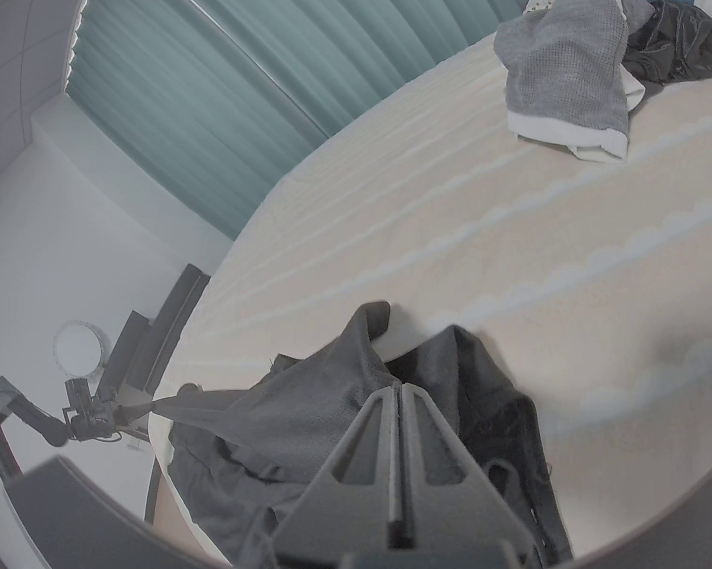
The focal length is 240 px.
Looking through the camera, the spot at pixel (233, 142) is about 155.6 cm away.
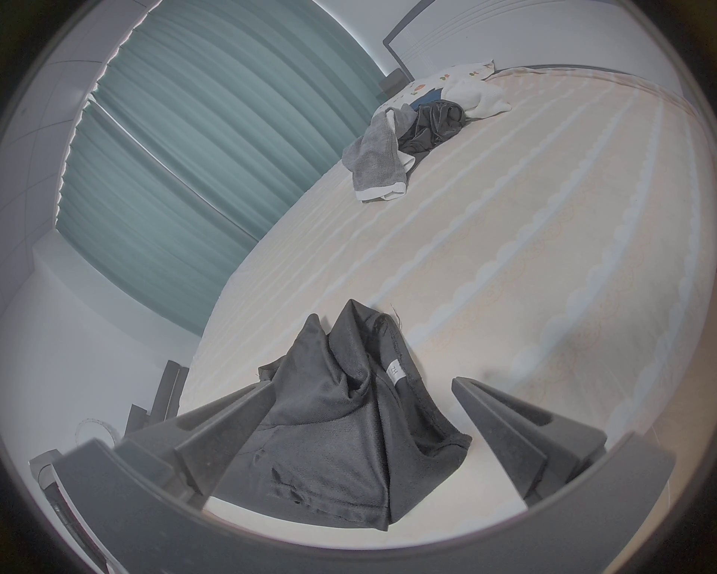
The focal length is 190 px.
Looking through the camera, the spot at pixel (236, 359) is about 41.6 cm away.
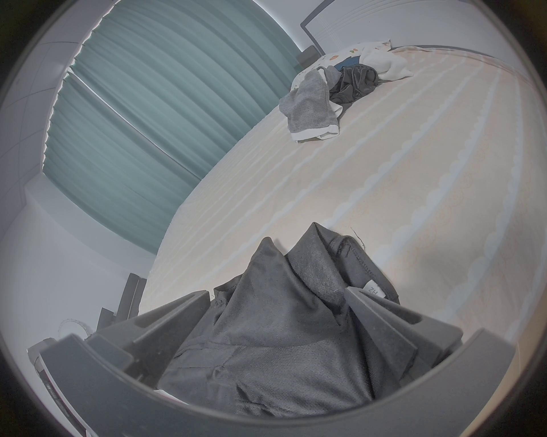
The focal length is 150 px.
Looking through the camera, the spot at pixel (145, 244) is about 187.4 cm away.
